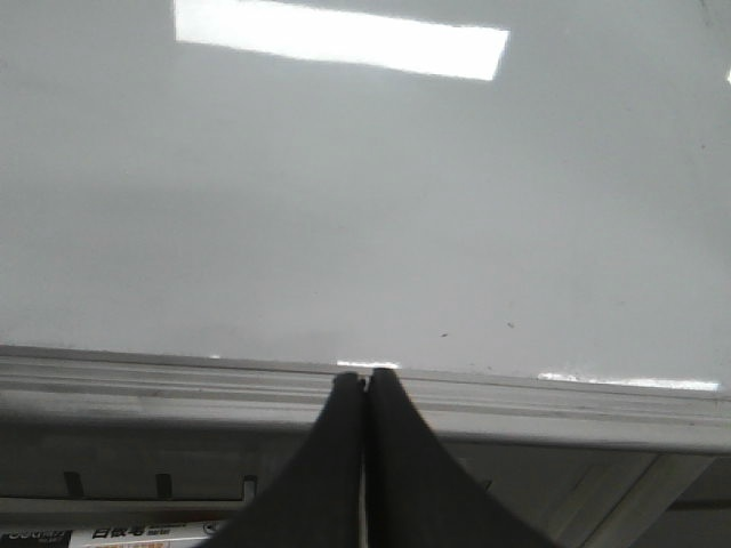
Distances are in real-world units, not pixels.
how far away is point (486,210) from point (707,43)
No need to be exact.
12cm.
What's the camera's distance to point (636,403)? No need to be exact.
20cm.
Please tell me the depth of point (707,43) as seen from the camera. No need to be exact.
22cm.
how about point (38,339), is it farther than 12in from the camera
No.
